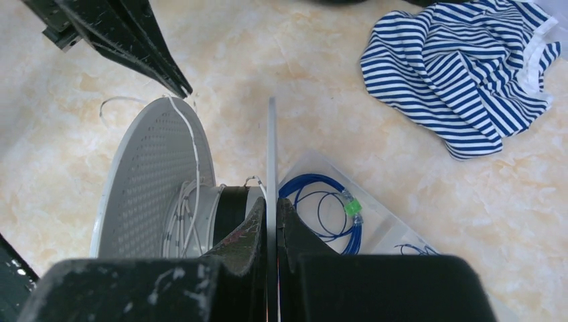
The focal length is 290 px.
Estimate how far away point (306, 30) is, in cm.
43.2
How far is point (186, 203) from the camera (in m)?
0.176
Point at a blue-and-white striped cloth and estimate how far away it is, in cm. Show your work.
Location: (456, 60)
Edge pixels: (367, 88), (543, 73)
Size in pixels = √((543 - 367)² + (88 - 73)²) = 177 px
Physical size ≈ 22.8 cm
Depth = focal length × physical size / size in pixels = 290 × 22.8 / 177 = 37.4 cm
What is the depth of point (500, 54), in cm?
35.4
